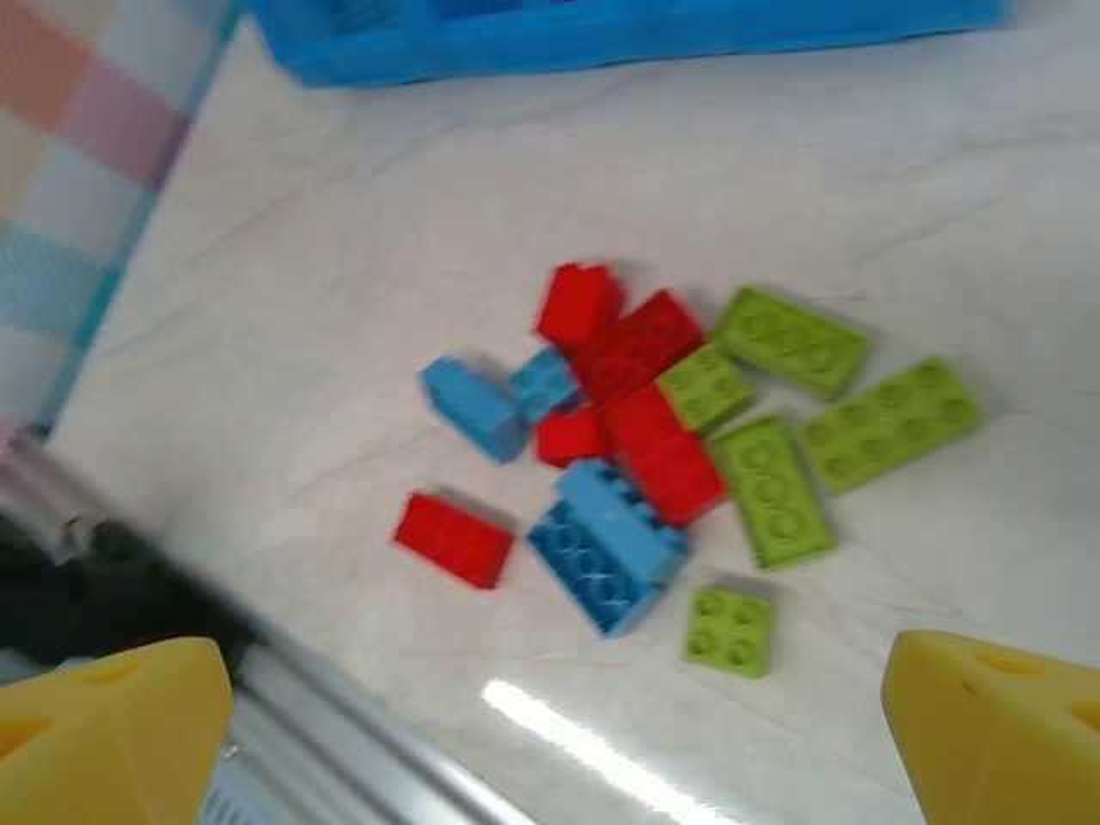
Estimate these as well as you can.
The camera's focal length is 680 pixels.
To increase the gap between the long green brick located at column 784, row 523 and the large blue brick located at column 464, row 396 by moving only the long green brick located at column 784, row 523, do I sweep it right or left in the image?

Right

Would the left-right distance between the large blue brick located at column 464, row 396 and the long green brick located at column 784, row 523 start shrinking if the large blue brick located at column 464, row 396 rolled toward the left of the picture?

No

Within the frame, could more equal-width items be lined up side by side to the left of the lime green brick located at column 922, row 408 than to its right?

Yes

If this photo were turned upside down, which would then appear higher in it: the long green brick located at column 784, row 523 or the large blue brick located at column 464, row 396?

The long green brick

When handing tools across in bottom-to-top image order, which of the long green brick located at column 784, row 523 or the large blue brick located at column 464, row 396 passes over first?

The long green brick

